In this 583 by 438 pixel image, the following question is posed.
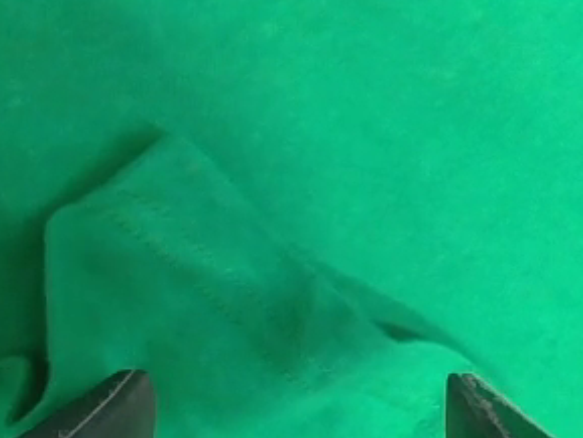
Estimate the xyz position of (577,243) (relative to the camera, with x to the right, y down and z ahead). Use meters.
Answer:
(0.086, 0.007, 0.231)

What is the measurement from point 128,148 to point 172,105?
0.012 meters

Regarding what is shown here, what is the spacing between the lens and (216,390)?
0.180m

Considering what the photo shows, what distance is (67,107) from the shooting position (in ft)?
0.476

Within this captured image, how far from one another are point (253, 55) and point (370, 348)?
0.264 ft

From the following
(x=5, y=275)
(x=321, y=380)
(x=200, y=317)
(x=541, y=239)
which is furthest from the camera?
(x=541, y=239)

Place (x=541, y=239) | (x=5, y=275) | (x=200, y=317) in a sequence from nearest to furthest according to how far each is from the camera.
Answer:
1. (x=5, y=275)
2. (x=200, y=317)
3. (x=541, y=239)

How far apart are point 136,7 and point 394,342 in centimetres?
10.5

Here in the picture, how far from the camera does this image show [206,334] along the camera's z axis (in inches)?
6.79

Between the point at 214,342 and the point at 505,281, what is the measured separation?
91mm

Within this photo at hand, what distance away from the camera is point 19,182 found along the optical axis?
14.5 centimetres

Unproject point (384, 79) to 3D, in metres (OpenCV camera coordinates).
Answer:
(0.021, -0.031, 0.177)

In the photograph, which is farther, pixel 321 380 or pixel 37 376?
pixel 321 380

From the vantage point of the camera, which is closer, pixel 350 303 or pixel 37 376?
pixel 37 376

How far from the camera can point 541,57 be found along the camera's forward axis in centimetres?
19.9

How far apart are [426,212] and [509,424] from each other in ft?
0.302

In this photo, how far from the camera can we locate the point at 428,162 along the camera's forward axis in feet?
0.628

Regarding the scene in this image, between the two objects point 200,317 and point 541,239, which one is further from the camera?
point 541,239

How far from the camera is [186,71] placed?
0.506 ft

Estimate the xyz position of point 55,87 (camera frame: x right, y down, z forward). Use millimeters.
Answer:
(-42, -23, 143)

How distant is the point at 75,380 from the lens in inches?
6.22

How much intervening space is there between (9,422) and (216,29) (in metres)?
0.087

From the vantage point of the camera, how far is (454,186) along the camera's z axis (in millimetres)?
198
